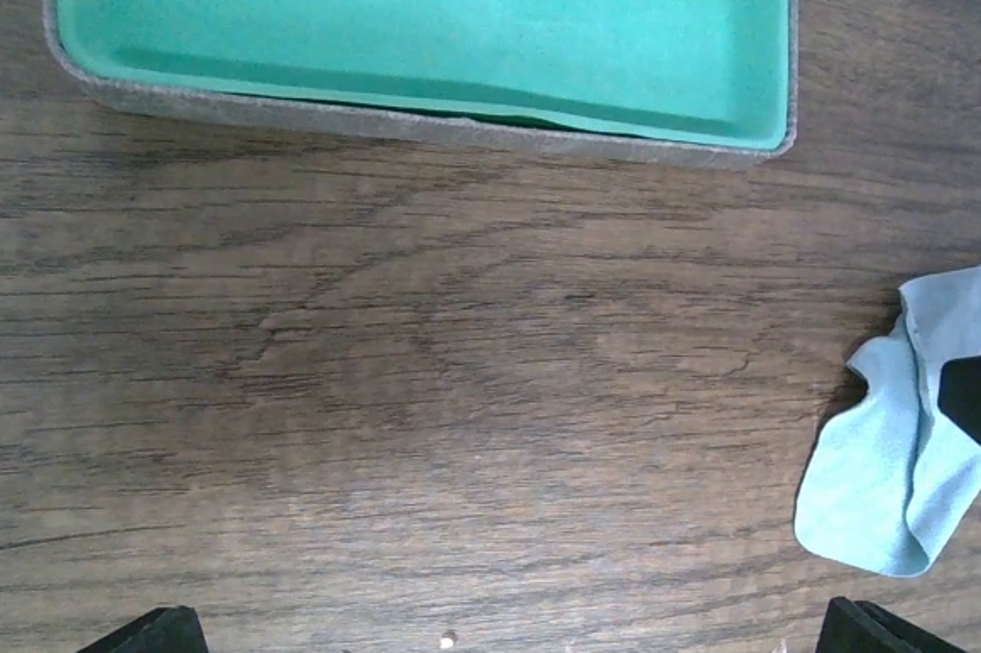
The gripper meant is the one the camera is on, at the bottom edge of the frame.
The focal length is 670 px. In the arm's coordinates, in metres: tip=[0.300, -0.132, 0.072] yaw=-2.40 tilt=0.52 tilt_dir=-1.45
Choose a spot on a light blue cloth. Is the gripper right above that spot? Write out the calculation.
Light blue cloth: at (895, 476)
Going straight down, the gripper lands at: (425, 545)
Gap right in the picture ≈ 0.146 m
Gap up in the picture ≈ 0.009 m
Picture right, in the arm's axes = (cos(yaw), sin(yaw)) = (cos(-2.40), sin(-2.40)) = (-0.737, -0.675)
Picture up, in the arm's axes = (-sin(yaw), cos(yaw)) = (0.675, -0.737)
Move = gap right · picture right + gap up · picture up = 0.146 · (-0.737, -0.675) + 0.009 · (0.675, -0.737) = (-0.102, -0.105) m
Target = tip + move = (0.300, -0.132) + (-0.102, -0.105) = (0.198, -0.237) m
Distance to move = √((-0.102)² + (-0.105)²) = 0.146 m
Lined up (within 0.02 m)? 0.146 ≥ 0.02, so no
